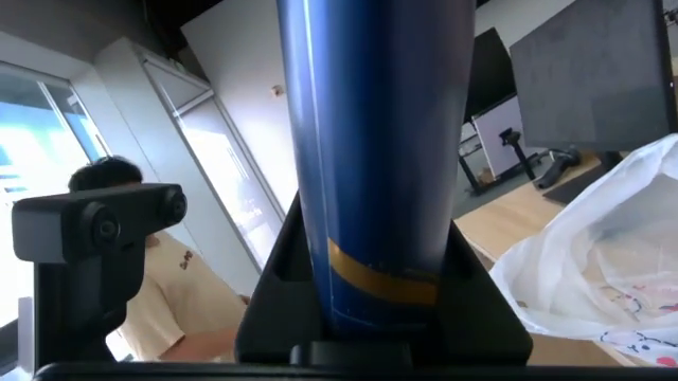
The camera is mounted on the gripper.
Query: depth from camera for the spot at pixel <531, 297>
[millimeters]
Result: 487 millimeters
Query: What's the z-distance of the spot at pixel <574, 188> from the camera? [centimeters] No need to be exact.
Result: 80 centimeters
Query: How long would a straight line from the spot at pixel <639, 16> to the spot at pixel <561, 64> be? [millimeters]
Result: 244 millimeters
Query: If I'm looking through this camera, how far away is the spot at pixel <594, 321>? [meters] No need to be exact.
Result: 0.42 meters
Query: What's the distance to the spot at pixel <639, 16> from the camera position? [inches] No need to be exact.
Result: 19 inches
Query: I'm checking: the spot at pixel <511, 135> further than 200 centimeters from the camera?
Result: no
